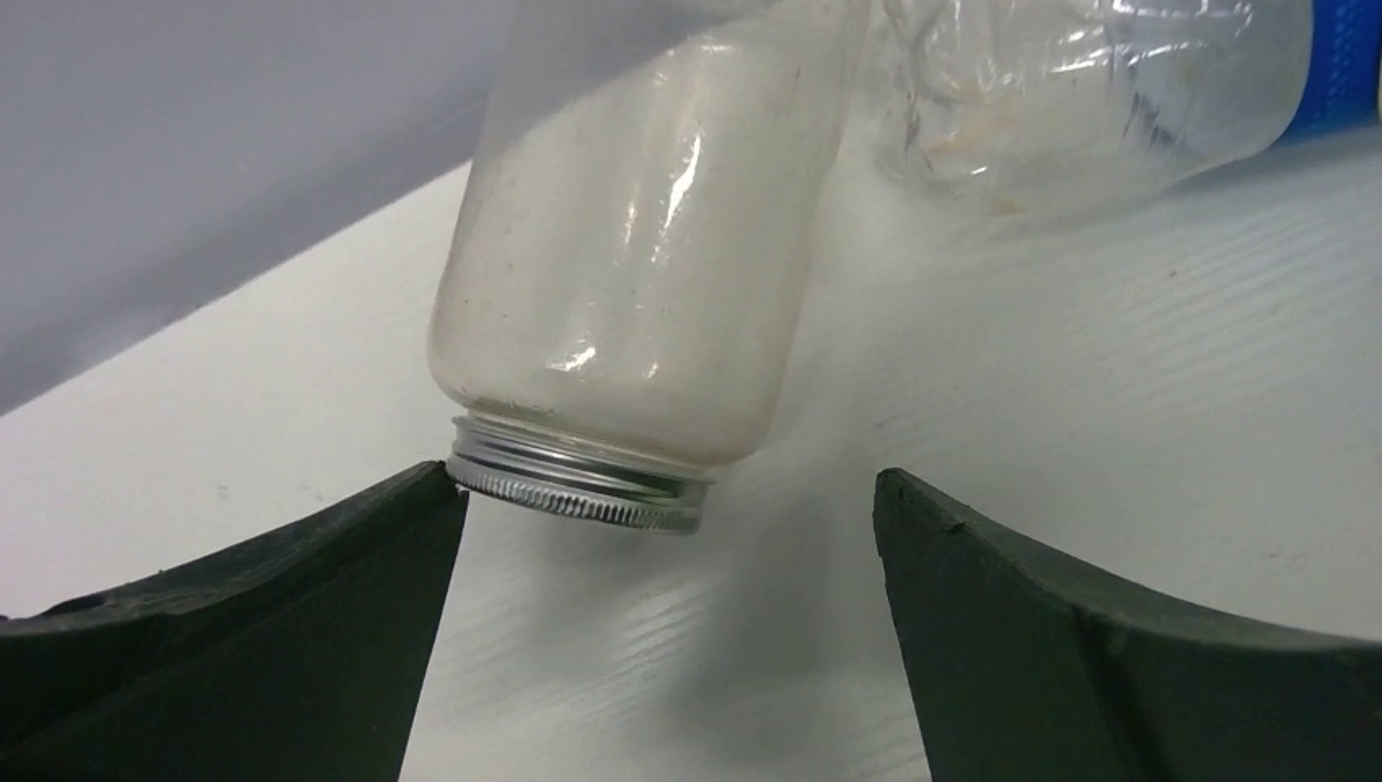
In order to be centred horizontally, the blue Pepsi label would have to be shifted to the left.
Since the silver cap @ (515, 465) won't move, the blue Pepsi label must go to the left in the image to meet it.
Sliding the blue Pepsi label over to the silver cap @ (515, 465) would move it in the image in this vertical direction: down.
